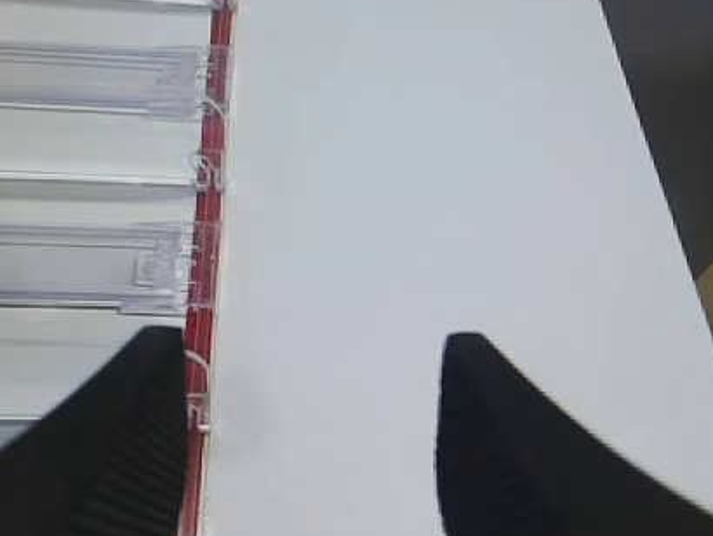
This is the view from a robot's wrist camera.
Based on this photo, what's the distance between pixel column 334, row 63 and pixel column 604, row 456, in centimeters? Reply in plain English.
Straight-line distance, pixel column 334, row 63 to pixel column 604, row 456: 34.3 cm.
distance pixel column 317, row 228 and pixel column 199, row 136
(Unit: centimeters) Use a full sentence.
The actual distance between pixel column 317, row 228 and pixel column 199, row 136 is close to 7.1 cm.
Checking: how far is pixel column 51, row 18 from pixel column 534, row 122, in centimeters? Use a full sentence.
The distance from pixel column 51, row 18 to pixel column 534, row 122 is 23.9 cm.
